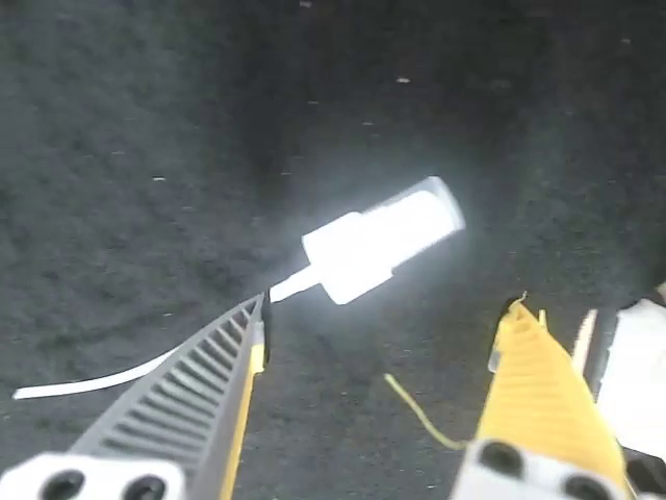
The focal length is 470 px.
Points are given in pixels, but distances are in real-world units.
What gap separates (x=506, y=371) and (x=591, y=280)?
0.251ft

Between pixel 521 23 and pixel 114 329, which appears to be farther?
pixel 114 329

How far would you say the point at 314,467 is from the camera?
19.9 cm

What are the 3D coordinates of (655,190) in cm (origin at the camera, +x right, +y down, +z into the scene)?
(10.1, -1.6, 14.4)

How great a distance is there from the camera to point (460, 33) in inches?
5.01

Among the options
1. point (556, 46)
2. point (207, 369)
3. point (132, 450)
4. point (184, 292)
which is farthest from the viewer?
point (184, 292)

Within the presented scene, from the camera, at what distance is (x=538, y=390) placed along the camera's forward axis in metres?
0.093

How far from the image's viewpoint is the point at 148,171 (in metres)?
0.145

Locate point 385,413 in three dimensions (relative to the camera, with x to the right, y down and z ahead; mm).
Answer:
(25, 66, 185)

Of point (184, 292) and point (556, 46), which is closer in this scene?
point (556, 46)

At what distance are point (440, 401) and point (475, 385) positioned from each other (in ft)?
0.047

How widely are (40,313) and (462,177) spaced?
0.502ft

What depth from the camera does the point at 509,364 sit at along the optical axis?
10.3 centimetres

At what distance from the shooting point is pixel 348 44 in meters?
0.129

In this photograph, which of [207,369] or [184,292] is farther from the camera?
[184,292]

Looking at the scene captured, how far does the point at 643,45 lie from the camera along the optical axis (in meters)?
0.127

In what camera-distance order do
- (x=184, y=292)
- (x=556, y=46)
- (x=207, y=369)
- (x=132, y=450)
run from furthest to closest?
1. (x=184, y=292)
2. (x=556, y=46)
3. (x=207, y=369)
4. (x=132, y=450)

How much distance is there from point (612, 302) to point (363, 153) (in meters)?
0.099

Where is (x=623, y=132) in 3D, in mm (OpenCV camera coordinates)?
(88, -32, 137)

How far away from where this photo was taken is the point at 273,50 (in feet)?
0.427

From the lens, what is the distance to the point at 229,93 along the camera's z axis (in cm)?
13.5

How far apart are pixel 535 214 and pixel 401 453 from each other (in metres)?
0.111
